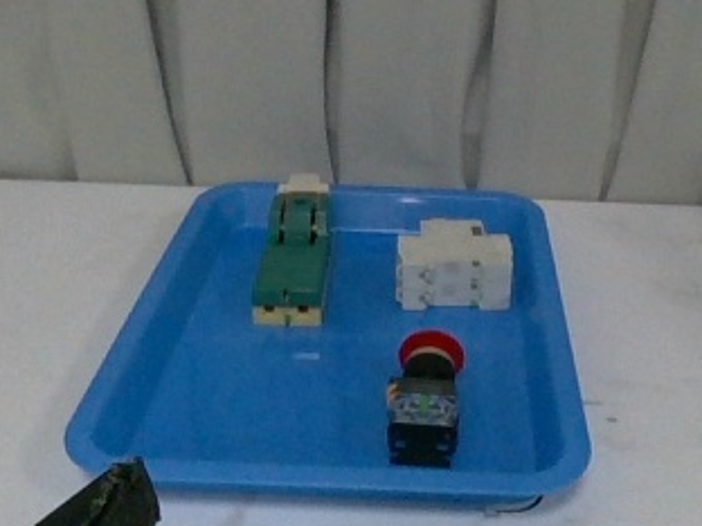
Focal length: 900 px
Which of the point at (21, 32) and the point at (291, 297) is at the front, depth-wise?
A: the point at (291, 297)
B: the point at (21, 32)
A: the point at (291, 297)
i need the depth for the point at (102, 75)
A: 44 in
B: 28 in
B: 28 in
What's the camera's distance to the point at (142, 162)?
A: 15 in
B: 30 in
B: 30 in
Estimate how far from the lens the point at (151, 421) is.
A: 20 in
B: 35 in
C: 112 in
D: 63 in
A: 20 in
